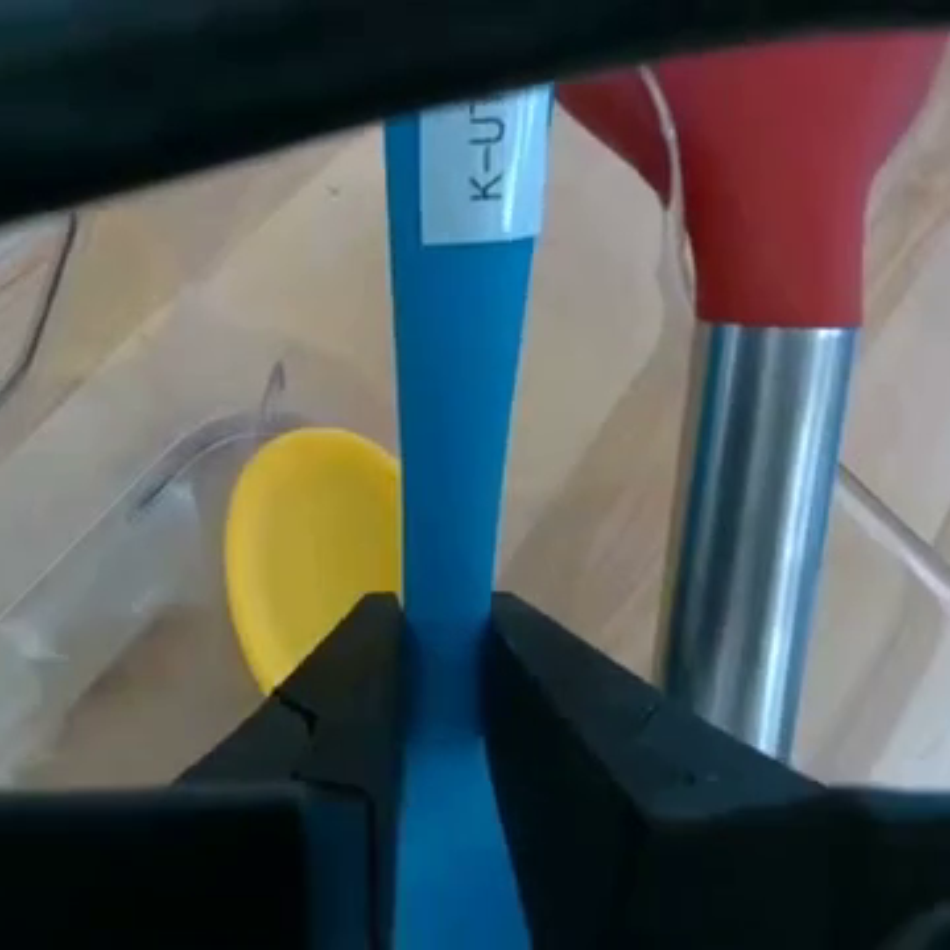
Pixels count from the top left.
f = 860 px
Should the end effector go left or right so it's aligned with the yellow spoon at (307,542)? left
Would the yellow spoon at (307,542) remain out ahead of the end effector after it moves 2.7 centimetres forward? True or false? true
How far is the blue utensil at (457,397) from the end effector fingertips? 3.3 centimetres
